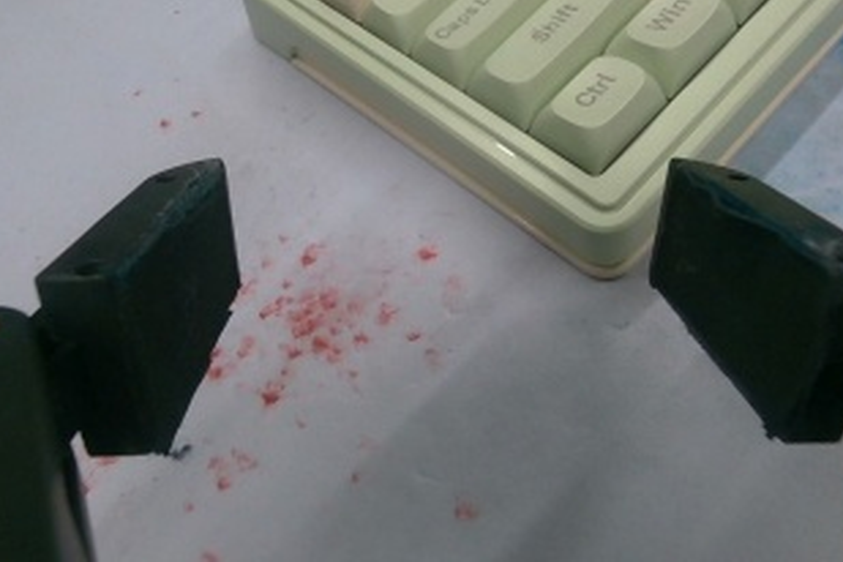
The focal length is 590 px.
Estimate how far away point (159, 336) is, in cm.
7.9
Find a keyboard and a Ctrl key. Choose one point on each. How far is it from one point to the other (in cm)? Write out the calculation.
Keyboard: pixel (574, 45), depth: about 12.4 cm
Ctrl key: pixel (601, 110), depth: about 11.5 cm
Offset in the image plane: about 1.6 cm
Depth offset = 12.4 - 11.5 = 0.9 cm
Distance = sqrt(offset in the image plane^2 + depth offset^2) = sqrt(1.6^2 + 0.9^2) = 1.8 cm
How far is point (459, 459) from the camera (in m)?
0.121
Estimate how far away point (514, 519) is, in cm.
11.3
